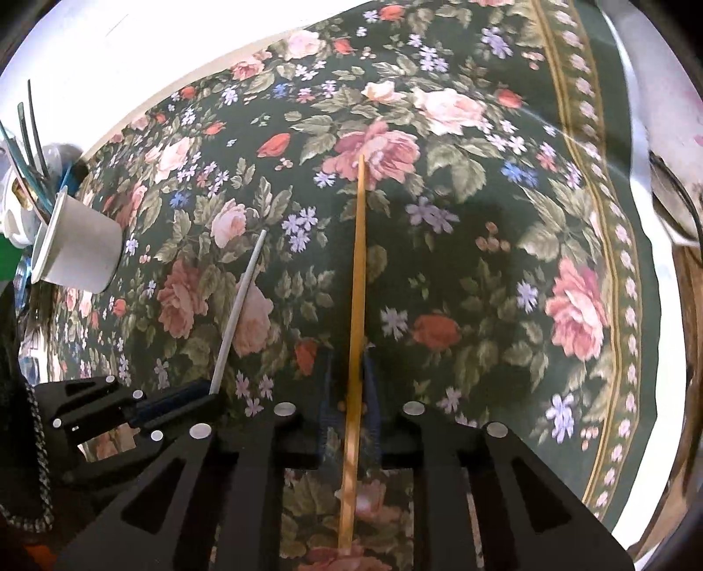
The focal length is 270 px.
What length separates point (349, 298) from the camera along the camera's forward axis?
13.3 cm

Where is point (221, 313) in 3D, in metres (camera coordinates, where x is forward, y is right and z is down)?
(0.160, -0.077, 0.015)

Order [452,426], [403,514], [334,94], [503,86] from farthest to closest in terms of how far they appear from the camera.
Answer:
[334,94]
[503,86]
[403,514]
[452,426]

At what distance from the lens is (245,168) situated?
18.3 cm

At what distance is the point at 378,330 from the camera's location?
0.13 m

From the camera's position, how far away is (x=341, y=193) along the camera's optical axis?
15.4cm

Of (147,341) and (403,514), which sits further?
(147,341)

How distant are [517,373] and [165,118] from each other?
17.89 inches

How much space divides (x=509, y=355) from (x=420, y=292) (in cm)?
5.8

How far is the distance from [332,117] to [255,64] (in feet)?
0.50

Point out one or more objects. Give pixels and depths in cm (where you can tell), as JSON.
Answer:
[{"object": "wooden chopstick", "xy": [356, 316], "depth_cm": 12.5}, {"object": "white cup", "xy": [76, 248]}, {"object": "dark floral tablecloth", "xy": [483, 272], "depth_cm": 12.6}]

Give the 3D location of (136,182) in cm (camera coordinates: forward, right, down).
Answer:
(23.0, -24.1, -12.7)

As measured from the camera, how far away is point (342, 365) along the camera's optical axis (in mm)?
126

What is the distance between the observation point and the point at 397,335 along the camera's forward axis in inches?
4.92

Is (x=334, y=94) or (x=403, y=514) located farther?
(x=334, y=94)

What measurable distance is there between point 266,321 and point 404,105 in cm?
18.0

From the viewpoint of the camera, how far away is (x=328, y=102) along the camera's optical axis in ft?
0.59

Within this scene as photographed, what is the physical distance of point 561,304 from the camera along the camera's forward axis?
4.50 inches
